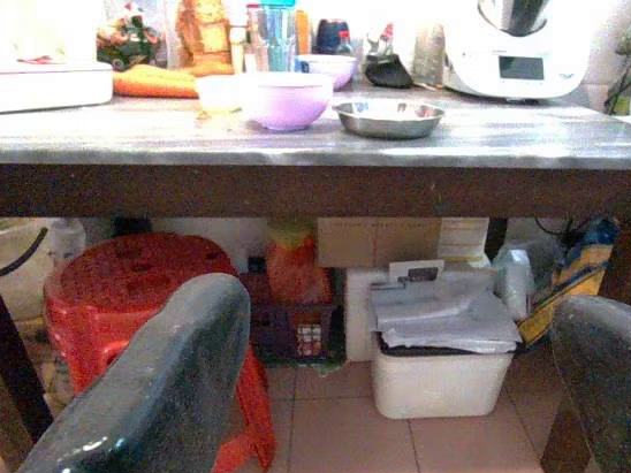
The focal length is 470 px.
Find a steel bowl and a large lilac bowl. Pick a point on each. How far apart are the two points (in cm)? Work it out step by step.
Steel bowl: at (357, 121), depth: about 59.1 cm
Large lilac bowl: at (280, 100), depth: about 58.0 cm
Difference across the image: about 9.8 cm
Depth difference = 59.1 - 58.0 = 1.1 cm
Distance = sqrt(difference across the image^2 + depth difference^2) = sqrt(9.8^2 + 1.1^2) = 9.9 cm
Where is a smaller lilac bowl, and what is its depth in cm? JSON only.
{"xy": [336, 66], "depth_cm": 93.6}
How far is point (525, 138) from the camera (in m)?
0.641
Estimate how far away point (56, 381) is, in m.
0.902
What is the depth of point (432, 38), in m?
1.072
